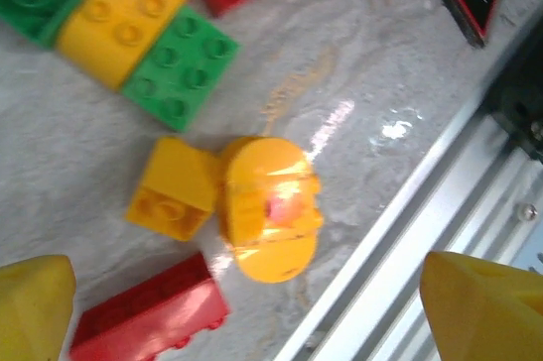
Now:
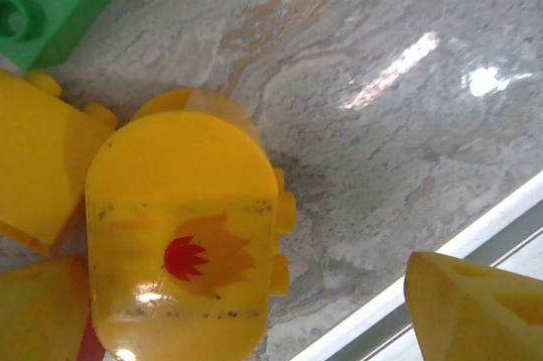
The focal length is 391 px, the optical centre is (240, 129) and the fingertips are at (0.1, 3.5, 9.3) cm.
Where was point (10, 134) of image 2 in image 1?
[178, 164]
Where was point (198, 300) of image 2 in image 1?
[284, 231]
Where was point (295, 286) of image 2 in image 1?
[318, 241]
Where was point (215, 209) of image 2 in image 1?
[287, 181]
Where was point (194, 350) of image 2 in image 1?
[285, 259]
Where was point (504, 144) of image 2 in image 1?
[405, 142]
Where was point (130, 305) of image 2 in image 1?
[252, 239]
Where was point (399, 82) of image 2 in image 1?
[348, 119]
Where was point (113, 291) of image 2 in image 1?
[244, 231]
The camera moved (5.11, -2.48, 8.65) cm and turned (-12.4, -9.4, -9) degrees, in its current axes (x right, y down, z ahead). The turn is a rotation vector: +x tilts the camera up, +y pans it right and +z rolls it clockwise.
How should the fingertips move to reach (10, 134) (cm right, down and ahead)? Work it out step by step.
Match in image 1: (178, 164)
Lens distortion: small
With the camera's turn undone = (178, 164) rotated by (12.4, 9.4, 9) degrees = (244, 74)
Disparity in x = 244 − 10 = 234 px
Pixels from centre = 244 − 240 = 4 px
Depth = (focal length × move right − pixels from centre × move ahead) / disparity = (391 × 5.11 − 4 × 8.65) / 234 = (1998.01 − 34.6) / 234 = 1963.41 / 234 = 8.4 cm
Right of the camera = (x − centre x) × depth / focal length = (10 − 240) × 8.4 / 391 = -4.9 cm
Down from the camera = (y − centre y) × depth / focal length = (134 − 129) × 8.4 / 391 = 0.1 cm
From the fingertips = (right, down, depth) − fingertips = (-4.9, 0.1, 8.4) − (0.1, 3.5, 9.3) = (-5.0, -3.4, -0.9) cm
Between the fingers? no
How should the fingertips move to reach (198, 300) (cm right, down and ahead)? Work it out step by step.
Match in image 1: (284, 231)
Lens distortion: small
With the camera's turn undone = (284, 231) rotated by (12.4, 9.4, 9) degrees = (338, 157)
Disparity in y = 157 − 300 = -143 px
Pixels from centre = 157 − 129 = 28 px
Depth = (focal length × move down − pixels from centre × move ahead) / disparity = (391 × (-2.48) − 28 × 8.65) / (-143) = (-969.68 − 242.2) / (-143) = -1211.88 / (-143) = 8.5 cm
Right of the camera = (x − centre x) × depth / focal length = (198 − 240) × 8.5 / 391 = -0.9 cm
Down from the camera = (y − centre y) × depth / focal length = (300 − 129) × 8.5 / 391 = 3.7 cm
From the fingertips = (right, down, depth) − fingertips = (-0.9, 3.7, 8.5) − (0.1, 3.5, 9.3) = (-1.0, 0.2, -0.8) cm
Between the fingers? yes
